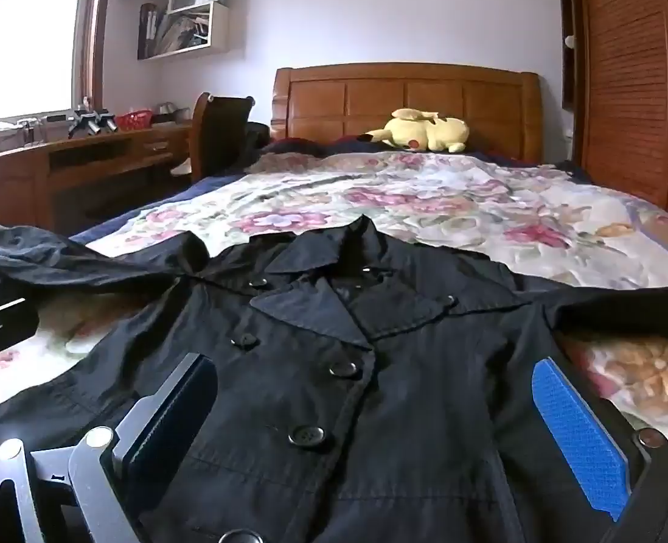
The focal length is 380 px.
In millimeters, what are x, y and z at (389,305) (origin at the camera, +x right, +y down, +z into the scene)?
(60, 38, 407)

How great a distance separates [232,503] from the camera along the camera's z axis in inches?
6.56

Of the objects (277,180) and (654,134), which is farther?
(277,180)

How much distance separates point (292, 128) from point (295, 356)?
5.865 ft

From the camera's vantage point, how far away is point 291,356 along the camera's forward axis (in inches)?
12.55

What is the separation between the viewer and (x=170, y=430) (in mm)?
79

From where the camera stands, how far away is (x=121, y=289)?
0.390 metres

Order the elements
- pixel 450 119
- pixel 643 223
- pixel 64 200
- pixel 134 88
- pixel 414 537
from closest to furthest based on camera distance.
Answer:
1. pixel 414 537
2. pixel 643 223
3. pixel 64 200
4. pixel 450 119
5. pixel 134 88

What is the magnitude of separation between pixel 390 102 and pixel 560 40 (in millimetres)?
1051

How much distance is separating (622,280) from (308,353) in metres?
0.448

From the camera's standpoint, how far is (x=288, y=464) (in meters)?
0.197

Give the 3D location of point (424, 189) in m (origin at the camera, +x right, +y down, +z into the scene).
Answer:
(0.283, -0.258, 1.141)

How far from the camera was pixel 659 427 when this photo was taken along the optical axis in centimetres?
18.6

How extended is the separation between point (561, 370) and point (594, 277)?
1.538 ft

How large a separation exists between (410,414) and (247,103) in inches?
64.13

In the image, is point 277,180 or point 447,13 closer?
point 277,180

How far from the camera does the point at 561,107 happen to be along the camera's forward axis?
1.621 metres

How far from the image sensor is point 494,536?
138 mm

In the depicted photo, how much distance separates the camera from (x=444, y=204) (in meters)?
0.905

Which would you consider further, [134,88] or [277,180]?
[134,88]

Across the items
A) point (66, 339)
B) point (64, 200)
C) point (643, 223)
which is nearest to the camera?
point (66, 339)

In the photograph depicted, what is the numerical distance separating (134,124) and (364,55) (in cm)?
126.9

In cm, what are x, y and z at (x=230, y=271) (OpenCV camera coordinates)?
(-13.5, 0.1, 47.8)
